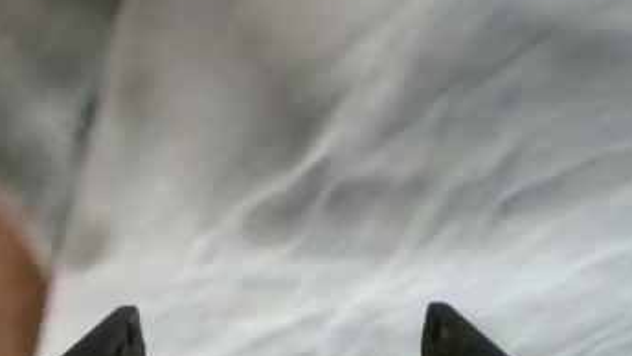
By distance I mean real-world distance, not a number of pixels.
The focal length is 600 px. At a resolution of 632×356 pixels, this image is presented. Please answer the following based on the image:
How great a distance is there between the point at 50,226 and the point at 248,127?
0.050m

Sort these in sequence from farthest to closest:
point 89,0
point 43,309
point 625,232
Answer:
point 625,232 → point 43,309 → point 89,0

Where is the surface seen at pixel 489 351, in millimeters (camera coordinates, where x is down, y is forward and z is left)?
(22, 78, -22)

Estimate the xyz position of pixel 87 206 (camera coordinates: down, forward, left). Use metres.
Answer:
(0.006, 0.131, 0.051)

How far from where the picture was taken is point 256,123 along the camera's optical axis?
131 millimetres

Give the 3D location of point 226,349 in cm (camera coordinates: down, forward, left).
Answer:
(4.3, 15.5, 2.3)

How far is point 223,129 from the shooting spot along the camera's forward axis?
5.12 inches

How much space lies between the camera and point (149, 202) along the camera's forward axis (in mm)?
134

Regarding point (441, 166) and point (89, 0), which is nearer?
point (89, 0)

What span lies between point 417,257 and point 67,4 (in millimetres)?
101

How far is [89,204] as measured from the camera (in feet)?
0.431

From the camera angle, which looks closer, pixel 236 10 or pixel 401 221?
pixel 236 10

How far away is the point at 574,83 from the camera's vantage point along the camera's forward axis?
142mm

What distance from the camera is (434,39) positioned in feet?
0.430

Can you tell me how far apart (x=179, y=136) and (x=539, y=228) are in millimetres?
95

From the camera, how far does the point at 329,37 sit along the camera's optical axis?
0.126 metres

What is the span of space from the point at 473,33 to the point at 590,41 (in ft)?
0.097

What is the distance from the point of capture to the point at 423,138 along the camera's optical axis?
0.141m

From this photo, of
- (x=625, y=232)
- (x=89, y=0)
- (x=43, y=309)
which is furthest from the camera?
(x=625, y=232)

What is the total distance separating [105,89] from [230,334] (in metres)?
0.070

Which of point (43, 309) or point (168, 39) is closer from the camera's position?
point (168, 39)

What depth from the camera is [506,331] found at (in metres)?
0.171

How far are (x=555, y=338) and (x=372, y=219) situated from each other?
7.1 cm
